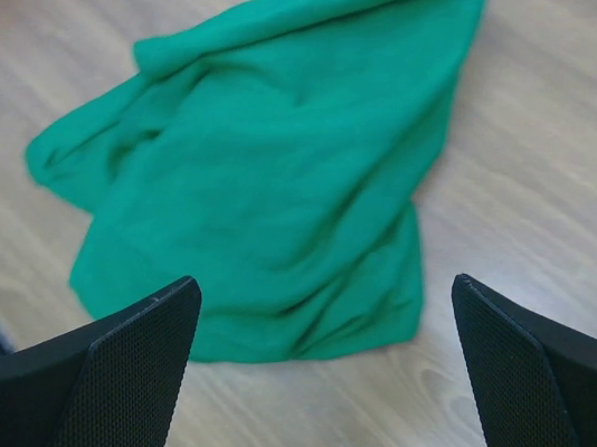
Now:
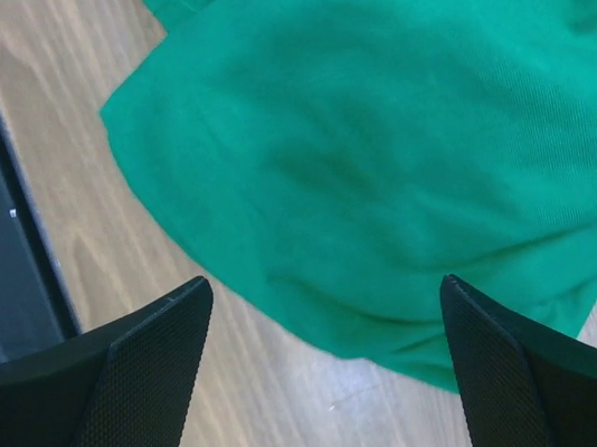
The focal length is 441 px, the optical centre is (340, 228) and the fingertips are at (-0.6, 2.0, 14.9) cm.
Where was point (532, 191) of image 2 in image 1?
[312, 185]
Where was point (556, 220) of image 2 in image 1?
[334, 194]
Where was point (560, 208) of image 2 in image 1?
[332, 186]
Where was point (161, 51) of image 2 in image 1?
[94, 224]
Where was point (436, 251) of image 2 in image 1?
[288, 248]
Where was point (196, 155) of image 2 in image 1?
[130, 270]
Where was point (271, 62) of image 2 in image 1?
[148, 192]
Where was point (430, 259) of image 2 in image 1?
[289, 255]
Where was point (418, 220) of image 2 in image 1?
[268, 235]
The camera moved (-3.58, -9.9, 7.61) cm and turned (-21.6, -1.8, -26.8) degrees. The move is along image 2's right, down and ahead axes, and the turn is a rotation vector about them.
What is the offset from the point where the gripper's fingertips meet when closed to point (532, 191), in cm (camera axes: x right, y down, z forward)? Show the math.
Same point in image 1: (312, 185)
Lens distortion: small
With the camera's turn undone = (312, 185) rotated by (21.6, 1.8, 26.8) degrees = (390, 2)
Parallax in y = 2 − 191 = -189 px
Pixels from centre = 2 − 228 = -226 px
Depth = (focal length × move down − pixels from centre × move ahead) ÷ parallax = (441 × (-9.9) − (-226) × 7.61) ÷ (-189) = (-4365.9 − (-1719.86)) ÷ (-189) = -2646.04 ÷ (-189) = 14.0 cm
Right of the camera = (x − centre x) × depth ÷ focal length = (532 − 340) × 14.0 ÷ 441 = 6.1 cm
Down from the camera = (y − centre y) × depth ÷ focal length = (191 − 228) × 14.0 ÷ 441 = -1.2 cm
From the fingertips = (right, down, depth) − fingertips = (6.1, -1.2, 14.0) − (-0.6, 2.0, 14.9) = (6.7, -3.2, -0.9) cm
Between the fingers? no
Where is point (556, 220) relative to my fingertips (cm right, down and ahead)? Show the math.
Same point in image 1: (334, 194)
Lens distortion: small
With the camera's turn undone = (334, 194) rotated by (21.6, 1.8, 26.8) degrees = (407, 24)
Parallax in y = 24 − 220 = -196 px
Pixels from centre = 24 − 228 = -204 px
Depth = (focal length × move down − pixels from centre × move ahead) ÷ parallax = (441 × (-9.9) − (-204) × 7.61) ÷ (-196) = (-4365.9 − (-1552.44)) ÷ (-196) = -2813.46 ÷ (-196) = 14.4 cm
Right of the camera = (x − centre x) × depth ÷ focal length = (556 − 340) × 14.4 ÷ 441 = 7.1 cm
Down from the camera = (y − centre y) × depth ÷ focal length = (220 − 228) × 14.4 ÷ 441 = -0.3 cm
From the fingertips = (right, down, depth) − fingertips = (7.1, -0.3, 14.4) − (-0.6, 2.0, 14.9) = (7.7, -2.3, -0.5) cm
Between the fingers? no
